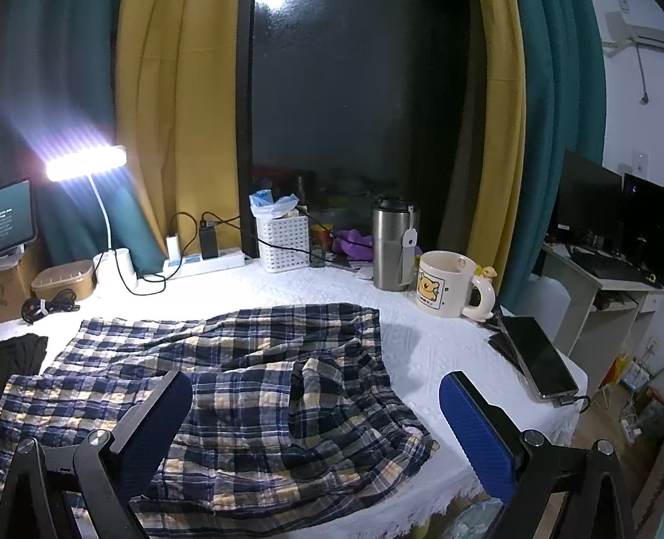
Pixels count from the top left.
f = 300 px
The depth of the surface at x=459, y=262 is 49.3 cm.
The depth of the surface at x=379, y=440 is 22.3 cm.
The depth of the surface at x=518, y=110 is 54.5 cm.
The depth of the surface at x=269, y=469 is 21.1 cm.
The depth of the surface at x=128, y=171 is 44.4 cm.
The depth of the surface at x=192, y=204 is 59.3 cm.
